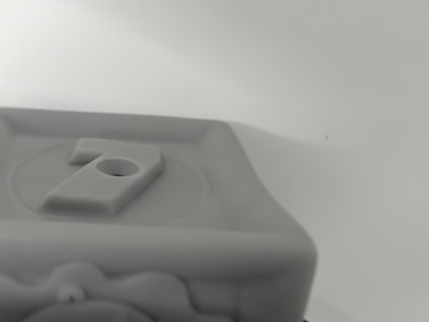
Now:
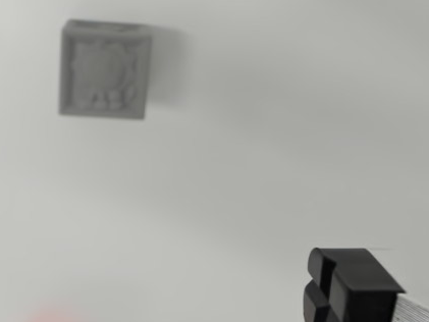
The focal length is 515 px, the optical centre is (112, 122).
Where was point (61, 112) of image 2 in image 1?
out of view
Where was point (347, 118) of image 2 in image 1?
out of view
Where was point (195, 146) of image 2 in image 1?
out of view
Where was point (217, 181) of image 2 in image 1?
out of view
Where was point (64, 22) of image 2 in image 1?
out of view
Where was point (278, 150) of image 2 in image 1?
out of view
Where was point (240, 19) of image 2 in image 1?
out of view
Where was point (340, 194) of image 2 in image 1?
out of view
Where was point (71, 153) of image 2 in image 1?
out of view
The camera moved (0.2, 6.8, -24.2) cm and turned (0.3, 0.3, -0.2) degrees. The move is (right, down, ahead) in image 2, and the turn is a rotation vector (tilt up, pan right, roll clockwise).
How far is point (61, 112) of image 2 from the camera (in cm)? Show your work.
In image 1: out of view, so can't triangulate
Depth by eye ≈ 32.0 cm
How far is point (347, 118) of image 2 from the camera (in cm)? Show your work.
In image 1: out of view, so can't triangulate
Depth by eye ≈ 37.4 cm
